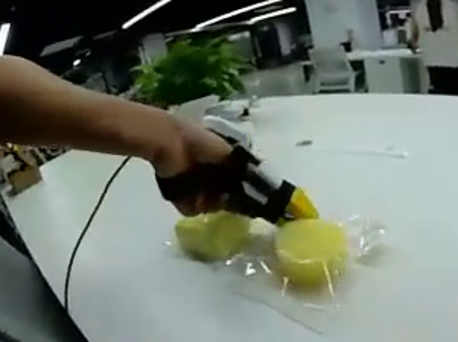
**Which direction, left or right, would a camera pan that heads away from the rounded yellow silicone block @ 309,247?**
left

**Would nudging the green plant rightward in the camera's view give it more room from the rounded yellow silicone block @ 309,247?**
no

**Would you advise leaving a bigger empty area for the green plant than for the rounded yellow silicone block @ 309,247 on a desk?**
yes

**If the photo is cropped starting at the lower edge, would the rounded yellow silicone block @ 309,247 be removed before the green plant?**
yes

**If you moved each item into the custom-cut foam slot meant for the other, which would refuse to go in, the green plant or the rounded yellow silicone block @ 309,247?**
the green plant

